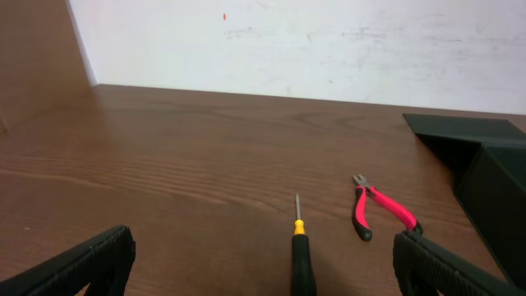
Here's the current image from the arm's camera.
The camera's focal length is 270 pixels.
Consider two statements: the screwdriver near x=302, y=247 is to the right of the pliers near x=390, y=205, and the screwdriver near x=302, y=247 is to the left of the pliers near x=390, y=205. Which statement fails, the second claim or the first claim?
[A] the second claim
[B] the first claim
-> B
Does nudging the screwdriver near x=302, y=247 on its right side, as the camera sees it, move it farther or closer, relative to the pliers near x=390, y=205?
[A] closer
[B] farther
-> B
